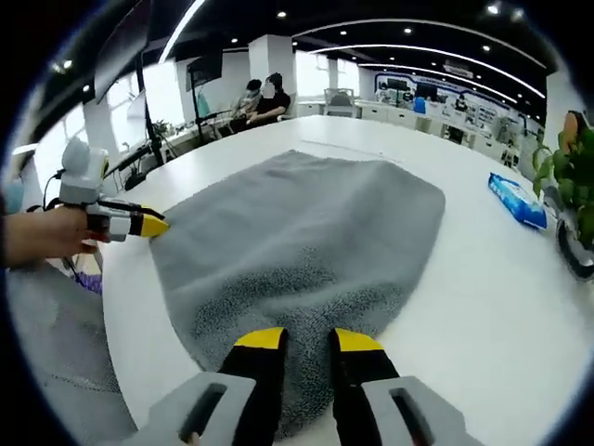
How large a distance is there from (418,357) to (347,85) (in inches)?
267.48

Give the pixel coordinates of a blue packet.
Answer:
(517, 200)

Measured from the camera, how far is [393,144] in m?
0.490

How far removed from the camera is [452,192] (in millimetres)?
267

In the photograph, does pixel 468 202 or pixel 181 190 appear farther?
pixel 181 190

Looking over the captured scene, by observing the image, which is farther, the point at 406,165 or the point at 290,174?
the point at 406,165

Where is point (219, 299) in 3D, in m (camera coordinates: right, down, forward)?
(-0.063, 0.045, 0.129)

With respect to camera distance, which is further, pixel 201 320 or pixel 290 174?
pixel 290 174

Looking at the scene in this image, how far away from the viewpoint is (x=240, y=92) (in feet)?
10.084

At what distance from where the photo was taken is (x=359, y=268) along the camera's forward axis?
0.144 meters

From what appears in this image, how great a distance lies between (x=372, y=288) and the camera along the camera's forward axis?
5.00 inches

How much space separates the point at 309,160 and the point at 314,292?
11.66 inches

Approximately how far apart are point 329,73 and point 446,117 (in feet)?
13.194

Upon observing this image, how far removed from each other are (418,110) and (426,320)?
326.5 cm

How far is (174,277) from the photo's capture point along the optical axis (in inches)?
6.47

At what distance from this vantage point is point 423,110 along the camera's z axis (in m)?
2.035

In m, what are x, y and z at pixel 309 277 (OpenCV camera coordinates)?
(0.003, 0.028, 0.136)

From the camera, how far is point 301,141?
1.700ft
